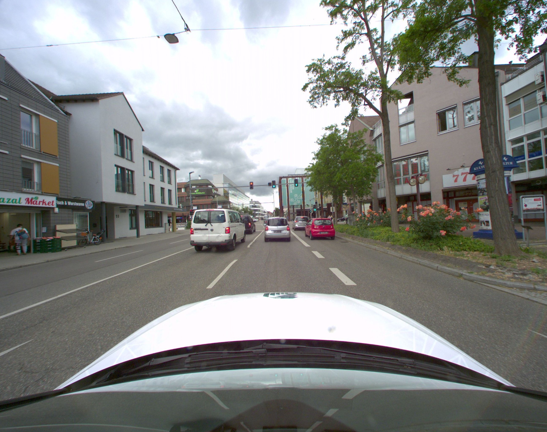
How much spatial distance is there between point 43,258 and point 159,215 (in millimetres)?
20457

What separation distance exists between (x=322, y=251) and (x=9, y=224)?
1972 cm

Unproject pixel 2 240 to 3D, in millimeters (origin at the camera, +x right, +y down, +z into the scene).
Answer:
(-17608, 1616, 13093)

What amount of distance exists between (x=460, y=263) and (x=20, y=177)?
787 inches

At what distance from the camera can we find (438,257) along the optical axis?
614 cm

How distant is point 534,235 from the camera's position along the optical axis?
10588mm

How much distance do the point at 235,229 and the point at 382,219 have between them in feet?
32.5

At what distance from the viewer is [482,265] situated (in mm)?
4977

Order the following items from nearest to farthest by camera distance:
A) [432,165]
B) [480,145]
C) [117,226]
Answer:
1. [480,145]
2. [432,165]
3. [117,226]

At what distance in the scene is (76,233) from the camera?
13431 mm

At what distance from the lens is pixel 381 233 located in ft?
37.5

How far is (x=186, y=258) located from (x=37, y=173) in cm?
1191

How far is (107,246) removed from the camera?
1463cm

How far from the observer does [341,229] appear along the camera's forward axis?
669 inches

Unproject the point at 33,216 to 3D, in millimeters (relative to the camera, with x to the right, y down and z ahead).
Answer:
(-17195, 134, 14436)

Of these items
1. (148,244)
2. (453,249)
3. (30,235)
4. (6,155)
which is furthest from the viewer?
(148,244)

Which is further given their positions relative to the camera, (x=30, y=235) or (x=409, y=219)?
(x=30, y=235)

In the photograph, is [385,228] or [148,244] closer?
[385,228]

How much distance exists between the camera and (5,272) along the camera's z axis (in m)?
7.80

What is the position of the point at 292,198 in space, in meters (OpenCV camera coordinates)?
(4.26, -4.62, 58.28)

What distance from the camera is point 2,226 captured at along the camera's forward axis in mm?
13140

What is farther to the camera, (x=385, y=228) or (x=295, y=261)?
(x=385, y=228)

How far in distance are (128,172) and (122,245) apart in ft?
27.9
